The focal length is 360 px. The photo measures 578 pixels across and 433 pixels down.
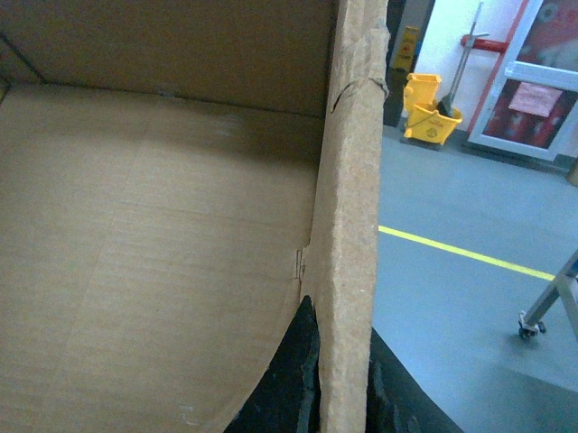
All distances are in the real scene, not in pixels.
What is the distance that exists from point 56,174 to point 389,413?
1.004 feet

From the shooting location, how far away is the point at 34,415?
21.5 centimetres

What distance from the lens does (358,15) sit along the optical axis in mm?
104

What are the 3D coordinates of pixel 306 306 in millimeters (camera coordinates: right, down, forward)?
(3, 19, 85)

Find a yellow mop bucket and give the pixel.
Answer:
(430, 113)

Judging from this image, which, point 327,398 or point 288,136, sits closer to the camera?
point 327,398

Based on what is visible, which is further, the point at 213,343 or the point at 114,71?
the point at 114,71

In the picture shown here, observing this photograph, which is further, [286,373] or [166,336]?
[166,336]

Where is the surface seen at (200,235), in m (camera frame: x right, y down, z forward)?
(-0.066, 0.008, 0.263)

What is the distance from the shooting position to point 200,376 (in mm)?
225

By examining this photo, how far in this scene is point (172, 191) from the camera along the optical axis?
0.276 meters

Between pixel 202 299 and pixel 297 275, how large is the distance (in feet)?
0.216

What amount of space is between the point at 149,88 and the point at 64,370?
0.720 ft

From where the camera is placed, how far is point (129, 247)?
0.259m

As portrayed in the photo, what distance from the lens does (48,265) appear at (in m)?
0.253

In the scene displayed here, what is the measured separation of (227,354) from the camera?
23.1cm

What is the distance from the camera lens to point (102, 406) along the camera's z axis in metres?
0.217

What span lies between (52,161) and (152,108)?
3.45 inches
